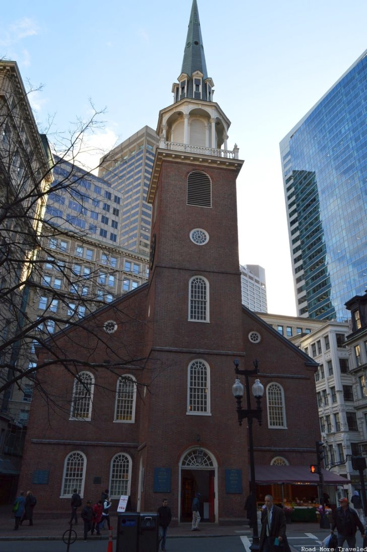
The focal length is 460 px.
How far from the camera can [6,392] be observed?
4228 centimetres

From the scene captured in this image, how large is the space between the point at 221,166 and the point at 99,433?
61.4ft

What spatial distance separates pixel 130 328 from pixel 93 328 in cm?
1830

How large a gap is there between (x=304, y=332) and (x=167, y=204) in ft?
171

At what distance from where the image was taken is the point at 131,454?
84.8 ft

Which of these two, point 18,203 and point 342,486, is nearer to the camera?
point 18,203

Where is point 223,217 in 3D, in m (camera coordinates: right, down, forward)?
(2.59, -3.82, 29.62)

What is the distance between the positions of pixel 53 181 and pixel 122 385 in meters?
16.3

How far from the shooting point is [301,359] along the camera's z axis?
2991 centimetres

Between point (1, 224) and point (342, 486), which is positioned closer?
point (1, 224)

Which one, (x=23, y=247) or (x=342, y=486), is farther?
(x=342, y=486)

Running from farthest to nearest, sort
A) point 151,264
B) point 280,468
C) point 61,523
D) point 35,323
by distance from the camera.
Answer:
point 151,264 > point 280,468 > point 61,523 > point 35,323

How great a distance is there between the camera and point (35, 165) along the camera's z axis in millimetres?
15383

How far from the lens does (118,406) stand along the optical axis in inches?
1057

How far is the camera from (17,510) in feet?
62.7

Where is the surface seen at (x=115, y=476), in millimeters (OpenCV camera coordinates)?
(-3787, 11095, 25391)

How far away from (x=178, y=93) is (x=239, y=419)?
2749cm

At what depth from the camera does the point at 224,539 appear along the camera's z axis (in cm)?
1706

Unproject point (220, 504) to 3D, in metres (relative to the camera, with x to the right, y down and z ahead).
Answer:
(1.77, 10.94, 21.94)

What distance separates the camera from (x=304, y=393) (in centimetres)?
2875

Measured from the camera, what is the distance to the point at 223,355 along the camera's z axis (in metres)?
25.3

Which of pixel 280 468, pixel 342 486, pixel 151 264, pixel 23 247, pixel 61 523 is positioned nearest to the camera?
pixel 23 247

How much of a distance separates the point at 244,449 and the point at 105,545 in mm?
9581
